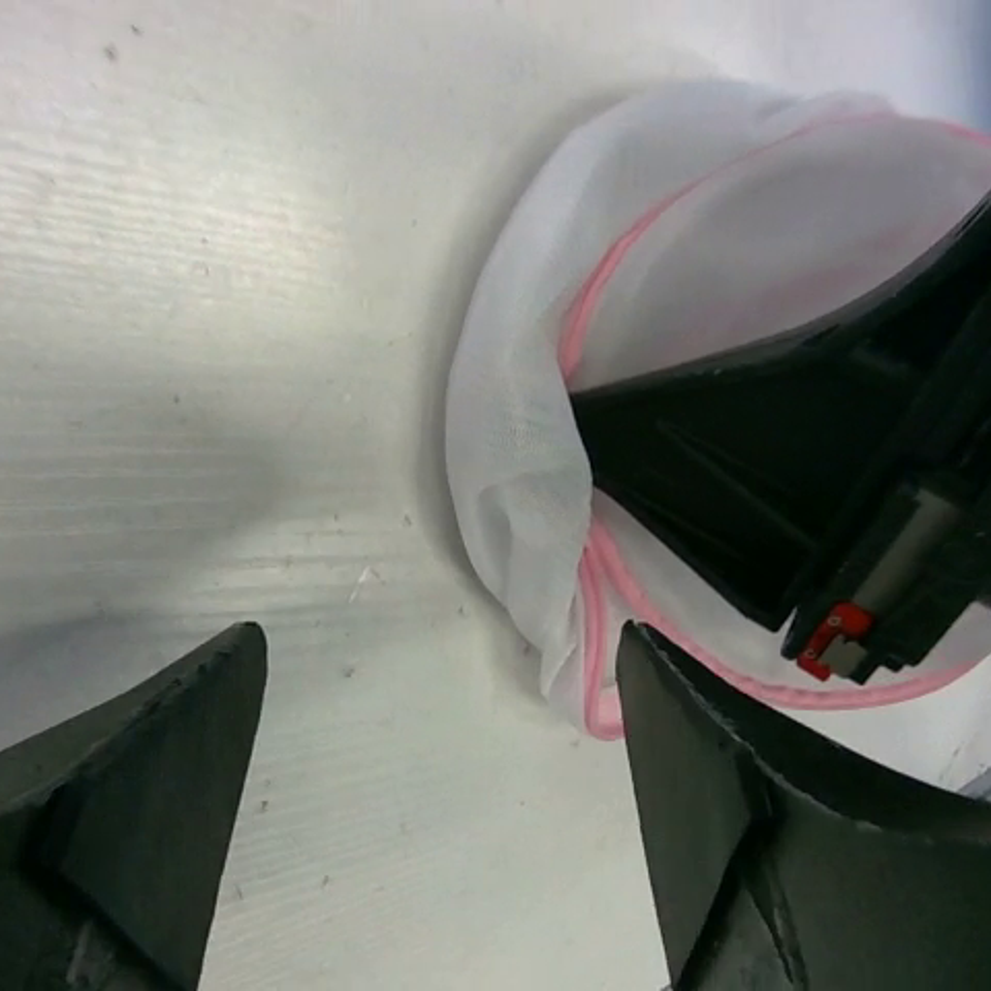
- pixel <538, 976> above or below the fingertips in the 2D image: below
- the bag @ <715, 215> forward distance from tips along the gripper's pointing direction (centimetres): 13.2
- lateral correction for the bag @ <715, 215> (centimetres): right: 7.1
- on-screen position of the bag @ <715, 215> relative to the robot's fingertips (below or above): above
